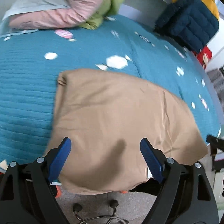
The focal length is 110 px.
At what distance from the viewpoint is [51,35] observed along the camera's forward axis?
0.304 m

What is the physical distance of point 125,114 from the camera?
0.194m

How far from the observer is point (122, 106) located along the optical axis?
0.198 m

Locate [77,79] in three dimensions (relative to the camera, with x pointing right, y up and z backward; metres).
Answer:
(-0.068, 0.065, -0.197)

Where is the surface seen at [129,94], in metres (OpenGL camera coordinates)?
(0.037, 0.036, -0.215)

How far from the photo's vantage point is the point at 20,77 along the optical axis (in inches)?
8.05

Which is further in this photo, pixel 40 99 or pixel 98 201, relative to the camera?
pixel 98 201

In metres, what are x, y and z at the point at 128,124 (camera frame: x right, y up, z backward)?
(0.029, -0.022, -0.189)

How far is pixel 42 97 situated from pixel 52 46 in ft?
0.704

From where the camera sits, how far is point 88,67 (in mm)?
292

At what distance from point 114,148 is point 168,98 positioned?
0.196 metres

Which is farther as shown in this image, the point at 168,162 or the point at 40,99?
the point at 40,99

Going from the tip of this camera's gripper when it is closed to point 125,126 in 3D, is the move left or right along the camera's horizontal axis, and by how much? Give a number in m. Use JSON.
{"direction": "right", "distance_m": 0.033}

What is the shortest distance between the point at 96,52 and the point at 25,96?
27.4 cm

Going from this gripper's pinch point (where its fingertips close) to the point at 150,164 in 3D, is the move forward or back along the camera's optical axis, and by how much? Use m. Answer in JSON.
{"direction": "back", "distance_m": 0.045}

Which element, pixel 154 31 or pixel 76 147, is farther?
pixel 154 31

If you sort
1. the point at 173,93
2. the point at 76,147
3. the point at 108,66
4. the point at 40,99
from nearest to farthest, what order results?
1. the point at 76,147
2. the point at 40,99
3. the point at 108,66
4. the point at 173,93

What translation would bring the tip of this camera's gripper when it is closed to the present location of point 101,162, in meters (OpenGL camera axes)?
(-0.007, -0.045, -0.021)

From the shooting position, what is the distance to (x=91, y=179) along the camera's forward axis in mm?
143

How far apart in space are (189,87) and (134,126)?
56.7 cm

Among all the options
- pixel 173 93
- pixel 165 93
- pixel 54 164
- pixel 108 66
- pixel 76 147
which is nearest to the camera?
pixel 54 164

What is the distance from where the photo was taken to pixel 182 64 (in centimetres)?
64.0

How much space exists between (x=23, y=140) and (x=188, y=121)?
432 millimetres

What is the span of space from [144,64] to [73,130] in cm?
39.0

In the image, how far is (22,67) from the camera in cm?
21.5

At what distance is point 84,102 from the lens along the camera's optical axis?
0.179 metres

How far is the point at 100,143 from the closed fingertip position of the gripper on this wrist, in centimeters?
3.5
